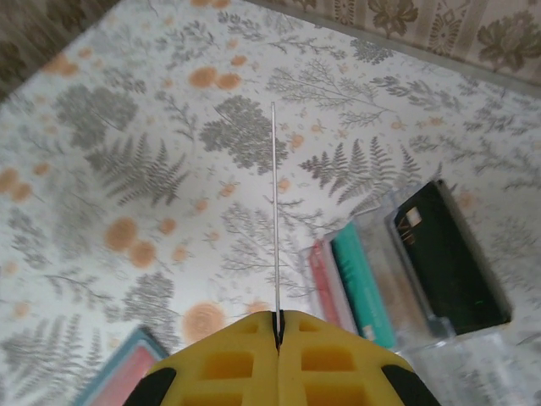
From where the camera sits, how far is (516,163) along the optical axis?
0.319 meters

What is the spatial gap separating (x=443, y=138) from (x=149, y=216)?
1.093 feet

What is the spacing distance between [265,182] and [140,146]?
0.590ft

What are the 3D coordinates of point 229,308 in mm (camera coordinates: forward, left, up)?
(314, 39, -101)

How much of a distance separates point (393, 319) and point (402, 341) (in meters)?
0.014

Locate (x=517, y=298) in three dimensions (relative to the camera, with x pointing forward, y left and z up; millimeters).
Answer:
(270, -206, -80)

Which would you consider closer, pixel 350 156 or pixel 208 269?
pixel 208 269

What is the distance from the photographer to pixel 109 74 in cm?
50.4

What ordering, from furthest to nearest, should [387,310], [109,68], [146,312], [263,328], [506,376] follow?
1. [109,68]
2. [146,312]
3. [506,376]
4. [387,310]
5. [263,328]

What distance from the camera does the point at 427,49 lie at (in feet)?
1.361

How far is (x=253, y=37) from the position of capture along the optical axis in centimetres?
47.5

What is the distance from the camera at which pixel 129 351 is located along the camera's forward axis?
12.08 inches

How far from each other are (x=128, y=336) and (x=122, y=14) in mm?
532

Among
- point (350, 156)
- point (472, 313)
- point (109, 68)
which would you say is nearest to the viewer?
point (472, 313)

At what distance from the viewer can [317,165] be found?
0.362m

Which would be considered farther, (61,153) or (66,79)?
(66,79)

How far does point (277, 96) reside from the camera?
1.370 ft

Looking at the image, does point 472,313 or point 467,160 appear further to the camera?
point 467,160

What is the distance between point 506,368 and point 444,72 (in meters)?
0.306

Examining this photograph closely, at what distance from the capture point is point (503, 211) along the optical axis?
0.302m

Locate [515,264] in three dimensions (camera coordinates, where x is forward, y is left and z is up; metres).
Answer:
(0.281, -0.212, -0.054)

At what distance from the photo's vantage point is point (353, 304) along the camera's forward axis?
0.251 metres

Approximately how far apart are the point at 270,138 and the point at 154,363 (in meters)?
0.261
